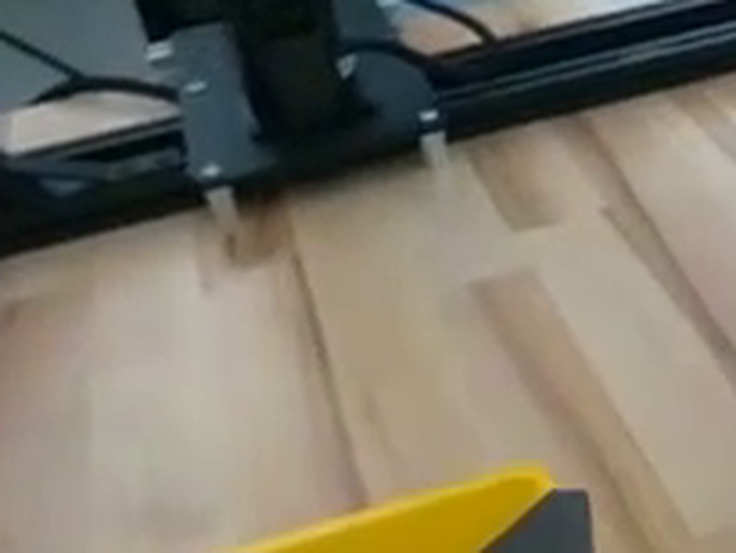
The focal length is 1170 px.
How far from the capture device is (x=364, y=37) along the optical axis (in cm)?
67.9

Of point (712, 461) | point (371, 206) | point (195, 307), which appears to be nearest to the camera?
point (712, 461)

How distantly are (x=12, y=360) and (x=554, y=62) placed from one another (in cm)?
32.4

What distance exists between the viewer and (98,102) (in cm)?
73.4

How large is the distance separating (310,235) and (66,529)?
19.1 cm

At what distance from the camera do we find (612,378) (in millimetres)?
424

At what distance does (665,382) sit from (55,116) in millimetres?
447

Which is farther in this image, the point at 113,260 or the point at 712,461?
the point at 113,260

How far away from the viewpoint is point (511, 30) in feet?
2.283

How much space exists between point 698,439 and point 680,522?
0.130 ft

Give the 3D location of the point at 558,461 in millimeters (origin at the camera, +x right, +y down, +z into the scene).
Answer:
(66, 64, 395)

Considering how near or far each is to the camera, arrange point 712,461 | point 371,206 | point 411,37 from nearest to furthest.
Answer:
point 712,461 → point 371,206 → point 411,37

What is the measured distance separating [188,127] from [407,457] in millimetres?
273

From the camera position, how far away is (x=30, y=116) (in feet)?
2.443

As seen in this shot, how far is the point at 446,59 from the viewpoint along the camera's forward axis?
64.6 centimetres

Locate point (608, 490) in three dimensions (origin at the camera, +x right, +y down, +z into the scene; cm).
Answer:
(8.0, 7.1, 37.7)

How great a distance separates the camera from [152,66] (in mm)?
741

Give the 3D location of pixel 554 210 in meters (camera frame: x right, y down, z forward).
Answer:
(0.088, -0.031, 0.536)

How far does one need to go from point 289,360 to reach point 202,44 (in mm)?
305

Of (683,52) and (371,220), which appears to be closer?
(371,220)

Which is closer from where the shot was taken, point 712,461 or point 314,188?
point 712,461

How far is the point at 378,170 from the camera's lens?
60.6 centimetres

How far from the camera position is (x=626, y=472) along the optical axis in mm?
382
